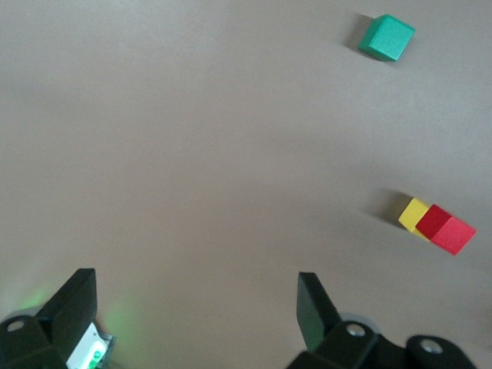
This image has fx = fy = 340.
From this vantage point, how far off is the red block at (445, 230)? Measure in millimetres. 508 millimetres
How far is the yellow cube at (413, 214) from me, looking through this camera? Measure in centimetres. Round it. 58 centimetres
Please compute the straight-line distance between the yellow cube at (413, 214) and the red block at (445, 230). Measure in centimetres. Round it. 8 centimetres
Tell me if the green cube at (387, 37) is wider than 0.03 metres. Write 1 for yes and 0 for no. 1
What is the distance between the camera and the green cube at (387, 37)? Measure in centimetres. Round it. 49 centimetres
